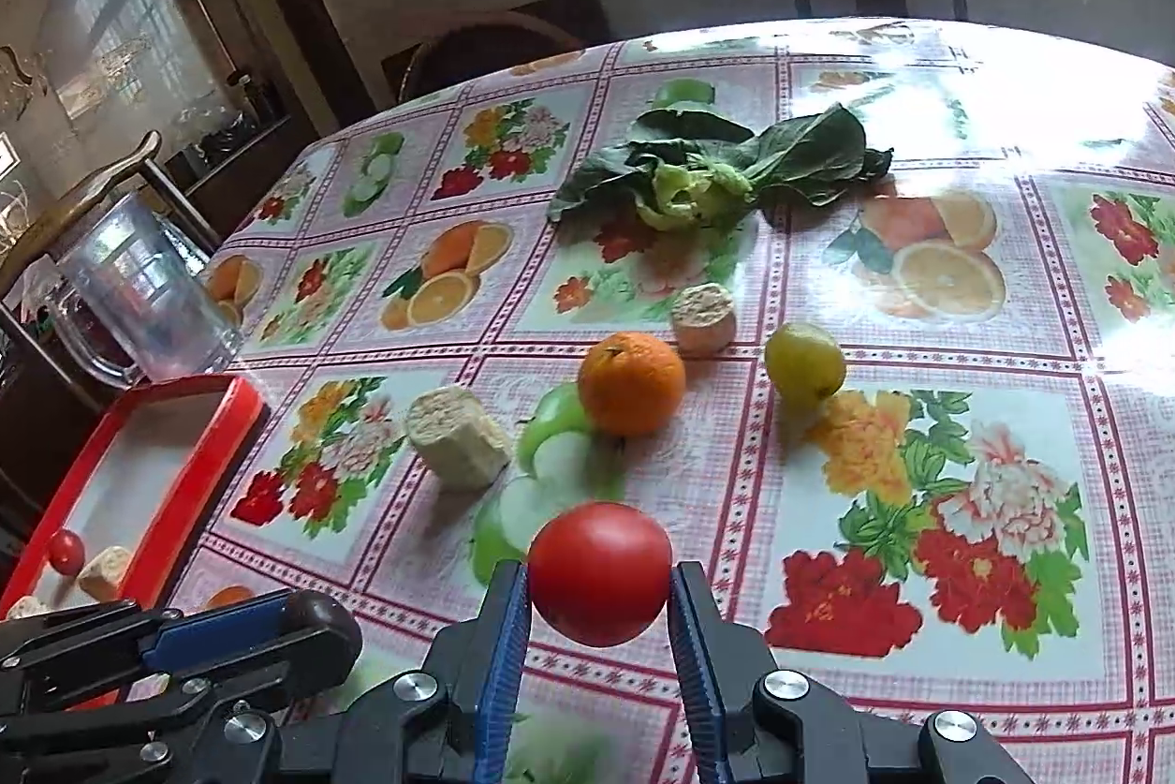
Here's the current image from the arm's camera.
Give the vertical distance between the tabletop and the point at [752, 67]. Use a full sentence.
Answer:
Relative to the tabletop, the height of the point at [752, 67] is 4 centimetres.
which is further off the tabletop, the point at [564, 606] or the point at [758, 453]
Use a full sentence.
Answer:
The one that's higher is the point at [564, 606].
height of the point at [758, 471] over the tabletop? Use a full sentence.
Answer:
The point at [758, 471] is 0 centimetres above the tabletop.
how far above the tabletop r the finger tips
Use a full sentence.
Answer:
The fingertips are 3 centimetres off the tabletop.
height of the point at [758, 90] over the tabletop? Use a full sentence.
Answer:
Measured up from the tabletop, the point at [758, 90] is at 3 centimetres.
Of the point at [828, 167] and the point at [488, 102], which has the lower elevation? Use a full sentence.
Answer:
The one that's lower is the point at [828, 167].
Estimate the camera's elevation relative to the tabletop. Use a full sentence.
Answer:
The camera is 15 centimetres above the tabletop.
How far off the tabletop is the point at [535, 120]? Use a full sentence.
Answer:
The point at [535, 120] is 3 centimetres above the tabletop.
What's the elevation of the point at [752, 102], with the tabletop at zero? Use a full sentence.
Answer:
The point at [752, 102] is 3 centimetres above the tabletop.
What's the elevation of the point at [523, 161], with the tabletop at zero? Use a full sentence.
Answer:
Measured up from the tabletop, the point at [523, 161] is at 2 centimetres.
